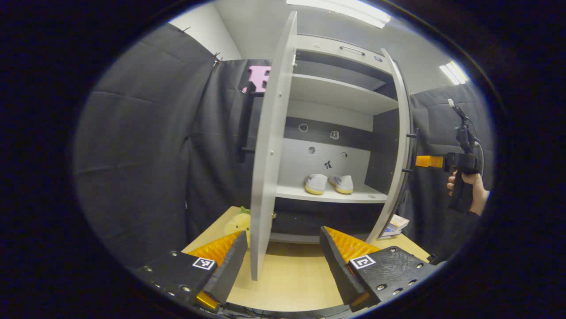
1. How far back from the lens is the spot at pixel (x=186, y=216)? A rough figure will do.
93 cm
2. How far back from the lens is the spot at pixel (x=211, y=197)? A rough figure will do.
97 cm
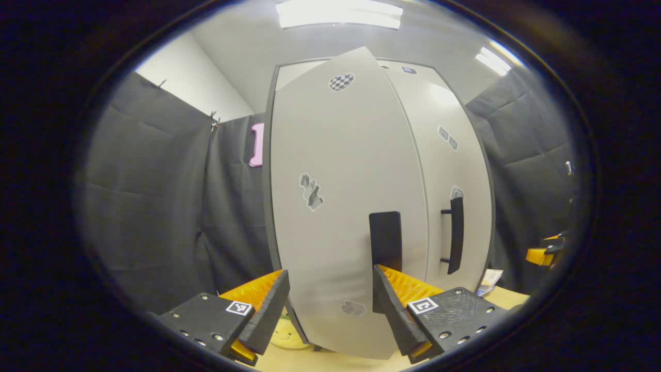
3. How far back from the lens is the spot at pixel (x=273, y=145)? A rough figure will do.
32 cm
4. How far back from the lens is the spot at pixel (x=199, y=207)? A rough figure will do.
78 cm
